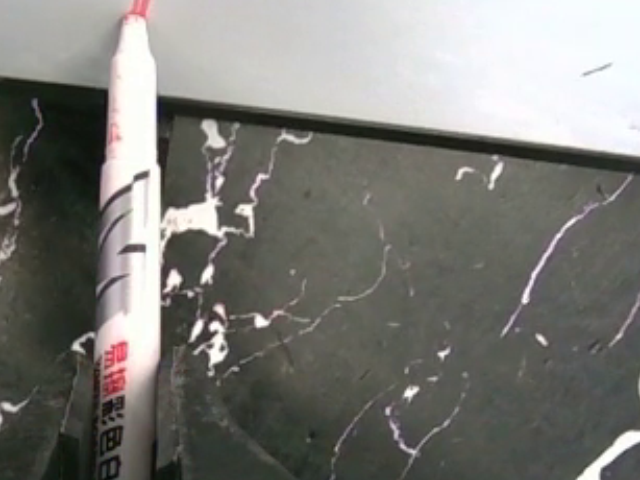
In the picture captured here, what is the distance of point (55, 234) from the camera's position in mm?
212

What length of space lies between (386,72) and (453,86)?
14 mm

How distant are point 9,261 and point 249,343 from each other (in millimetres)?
63

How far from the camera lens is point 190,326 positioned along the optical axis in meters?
0.224

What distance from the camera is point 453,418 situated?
0.244 m

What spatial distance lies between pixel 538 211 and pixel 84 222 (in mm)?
113

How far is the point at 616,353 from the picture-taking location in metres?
0.249

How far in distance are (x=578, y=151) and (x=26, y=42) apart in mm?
117

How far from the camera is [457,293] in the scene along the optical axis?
0.776ft

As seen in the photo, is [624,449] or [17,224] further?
[624,449]

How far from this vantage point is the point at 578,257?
0.241 m

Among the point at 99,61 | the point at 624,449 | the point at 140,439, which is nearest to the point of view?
the point at 140,439

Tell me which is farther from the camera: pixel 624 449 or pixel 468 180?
pixel 624 449

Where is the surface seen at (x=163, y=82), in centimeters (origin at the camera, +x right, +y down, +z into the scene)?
(-3.2, -3.1, 17.9)

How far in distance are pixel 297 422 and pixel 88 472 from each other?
12.6 centimetres

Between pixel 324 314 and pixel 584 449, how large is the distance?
0.271 feet

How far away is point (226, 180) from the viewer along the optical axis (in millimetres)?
218

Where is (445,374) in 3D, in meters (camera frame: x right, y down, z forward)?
(0.031, 0.035, 0.241)

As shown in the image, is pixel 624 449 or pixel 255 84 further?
pixel 624 449

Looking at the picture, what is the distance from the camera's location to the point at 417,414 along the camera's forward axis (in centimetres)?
24.2

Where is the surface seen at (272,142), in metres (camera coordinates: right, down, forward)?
(-0.012, -0.023, 0.218)

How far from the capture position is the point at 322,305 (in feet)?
0.754

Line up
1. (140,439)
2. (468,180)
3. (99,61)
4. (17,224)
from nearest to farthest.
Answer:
(140,439)
(99,61)
(17,224)
(468,180)
